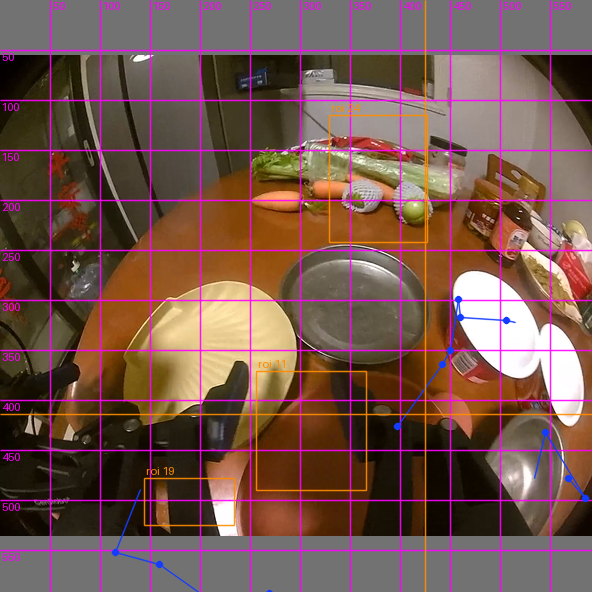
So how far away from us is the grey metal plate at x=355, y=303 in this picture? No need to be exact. 21 cm
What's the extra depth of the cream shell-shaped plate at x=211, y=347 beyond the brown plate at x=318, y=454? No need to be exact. 6 cm
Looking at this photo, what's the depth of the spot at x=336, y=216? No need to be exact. 32 cm
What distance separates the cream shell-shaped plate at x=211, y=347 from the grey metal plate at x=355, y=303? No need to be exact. 14 cm
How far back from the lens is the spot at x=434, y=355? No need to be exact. 17 cm
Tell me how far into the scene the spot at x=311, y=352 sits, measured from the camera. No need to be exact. 18 cm
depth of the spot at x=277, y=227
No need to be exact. 31 cm
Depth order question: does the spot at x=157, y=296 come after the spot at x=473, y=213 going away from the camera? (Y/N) N
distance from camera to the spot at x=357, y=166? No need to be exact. 32 cm
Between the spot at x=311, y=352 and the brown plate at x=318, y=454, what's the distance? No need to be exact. 8 cm
